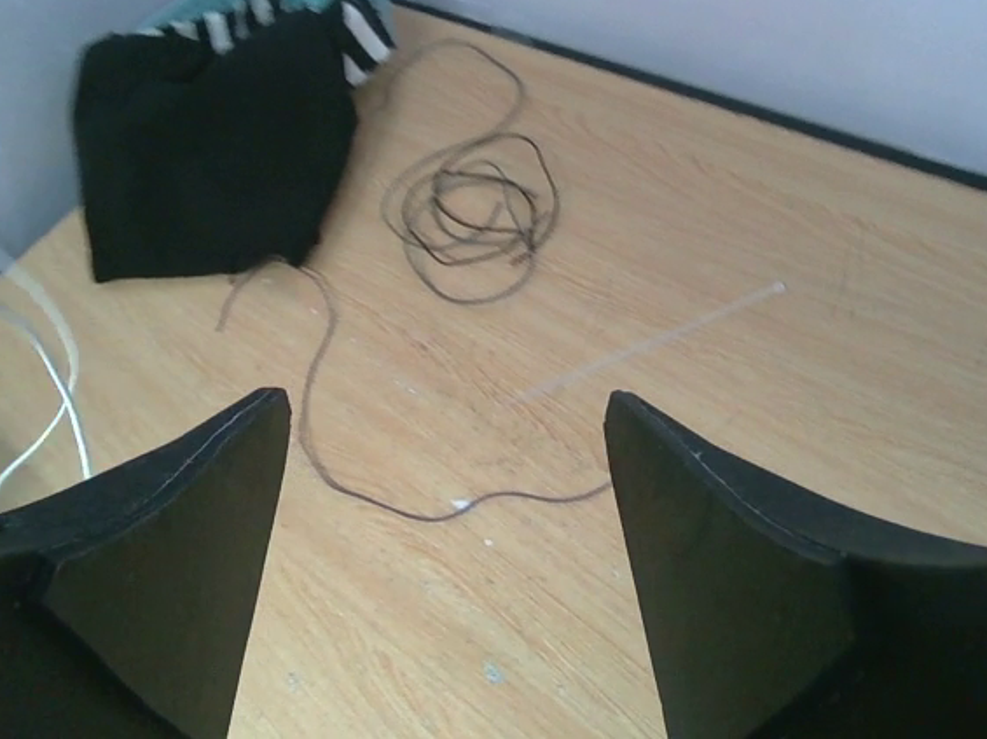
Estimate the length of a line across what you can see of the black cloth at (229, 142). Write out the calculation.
Actual size ≈ 27.3 cm
Opposite edges: (79, 160), (355, 127)
Size in pixels = √((355 - 79)² + (160 - 127)²) = 278 px
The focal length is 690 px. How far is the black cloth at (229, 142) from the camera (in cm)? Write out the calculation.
Distance from the camera = focal length · actual size / size in pixels = 690 · 27.3 / 278 = 67.8 cm
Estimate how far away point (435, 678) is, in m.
0.460
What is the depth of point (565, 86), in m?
0.722
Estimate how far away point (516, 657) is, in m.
0.457
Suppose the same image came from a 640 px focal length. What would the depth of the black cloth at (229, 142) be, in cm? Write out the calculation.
Distance from the camera = focal length · actual size / size in pixels = 640 · 27.3 / 278 = 62.8 cm
